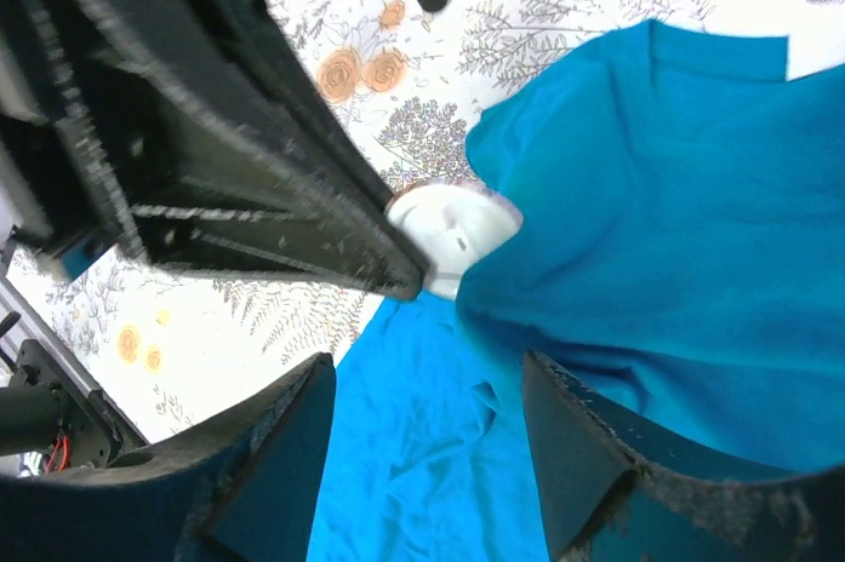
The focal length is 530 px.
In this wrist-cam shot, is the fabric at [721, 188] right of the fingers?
yes

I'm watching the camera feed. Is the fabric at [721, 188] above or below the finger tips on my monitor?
The fabric at [721, 188] appears above the finger tips in the frame.

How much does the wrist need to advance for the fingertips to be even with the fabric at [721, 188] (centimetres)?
The fabric at [721, 188]: 10.0cm.

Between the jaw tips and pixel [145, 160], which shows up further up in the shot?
In the shot, pixel [145, 160] appears further up.

